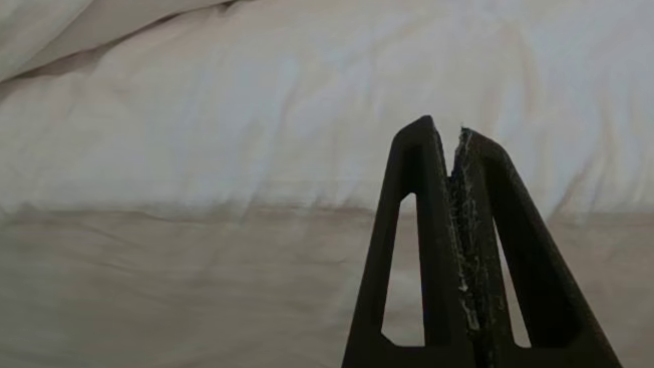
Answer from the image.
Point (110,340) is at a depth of 0.432 m.
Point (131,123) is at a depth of 0.385 m.
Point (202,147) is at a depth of 0.373 m.
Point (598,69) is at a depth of 0.373 m.
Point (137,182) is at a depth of 0.373 m.
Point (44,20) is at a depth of 0.378 m.
